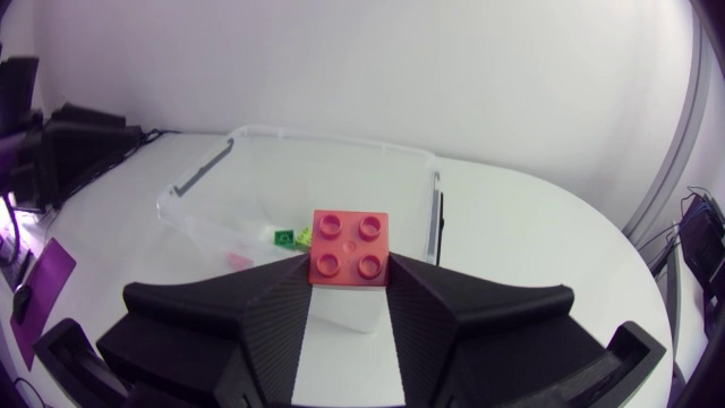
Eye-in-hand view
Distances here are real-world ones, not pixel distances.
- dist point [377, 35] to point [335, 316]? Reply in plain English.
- The distance from point [377, 35] to point [335, 316] is 0.531 metres.
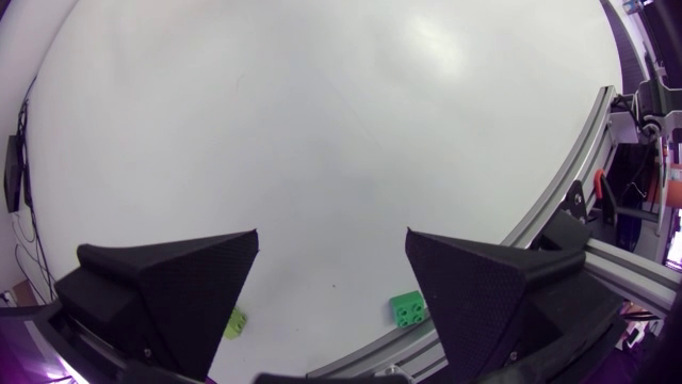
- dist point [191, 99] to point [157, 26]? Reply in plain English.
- The distance from point [191, 99] to point [157, 26] is 0.136 metres.
